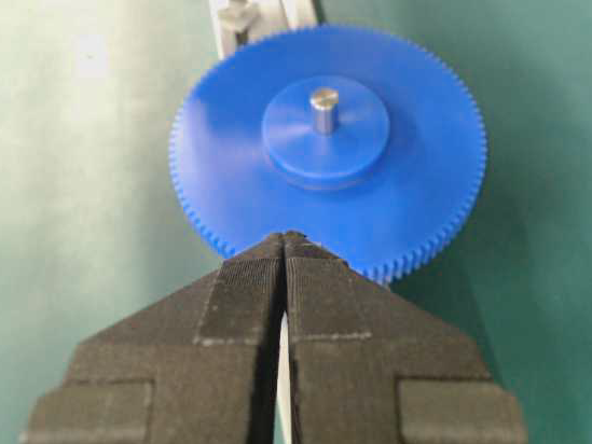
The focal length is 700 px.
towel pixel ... No towel visible.
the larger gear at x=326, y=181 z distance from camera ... 318 millimeters.
